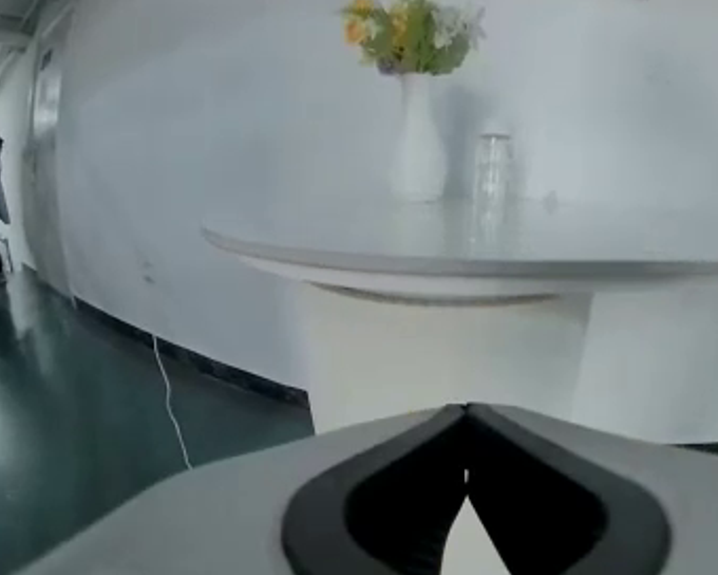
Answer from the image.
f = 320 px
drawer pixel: Drawer not visible
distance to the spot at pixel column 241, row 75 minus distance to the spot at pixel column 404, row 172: 46.4 cm
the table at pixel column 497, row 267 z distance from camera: 15.4 cm
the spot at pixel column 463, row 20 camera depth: 34.8 cm
